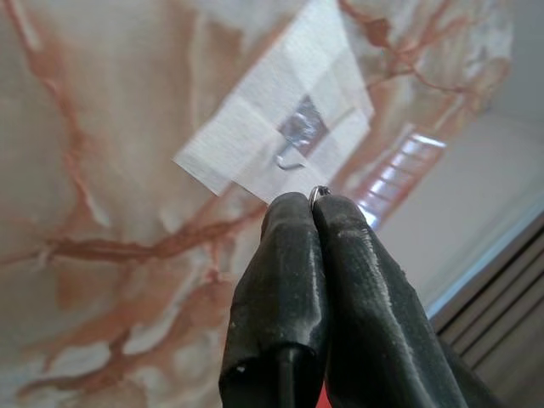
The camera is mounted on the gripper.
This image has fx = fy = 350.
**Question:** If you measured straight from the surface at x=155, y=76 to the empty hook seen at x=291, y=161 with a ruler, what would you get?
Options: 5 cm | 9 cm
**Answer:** 9 cm

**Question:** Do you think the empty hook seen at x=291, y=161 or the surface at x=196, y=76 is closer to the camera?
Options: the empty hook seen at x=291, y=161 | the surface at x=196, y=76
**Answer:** the surface at x=196, y=76

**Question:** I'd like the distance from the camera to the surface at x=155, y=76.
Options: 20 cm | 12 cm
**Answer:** 12 cm

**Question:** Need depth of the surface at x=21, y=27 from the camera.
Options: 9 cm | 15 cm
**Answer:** 9 cm

